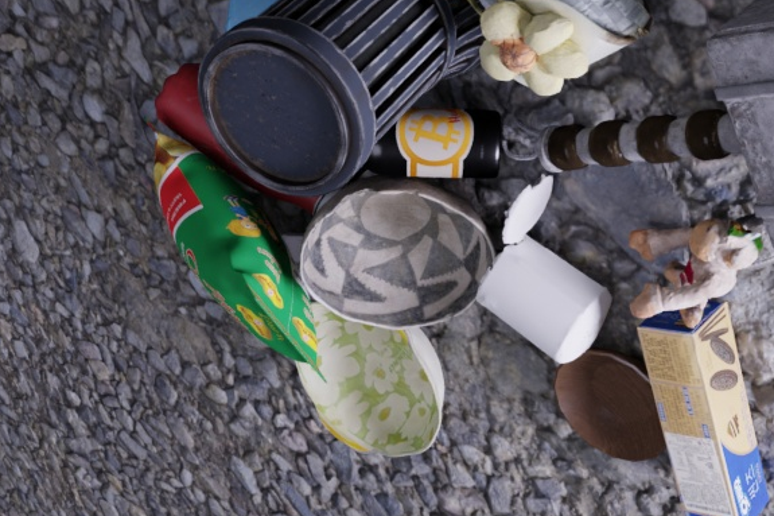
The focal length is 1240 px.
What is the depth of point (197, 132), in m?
1.188
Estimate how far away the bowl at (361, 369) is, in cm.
127.2
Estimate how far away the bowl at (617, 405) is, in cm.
111.1
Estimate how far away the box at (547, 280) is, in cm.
105.8
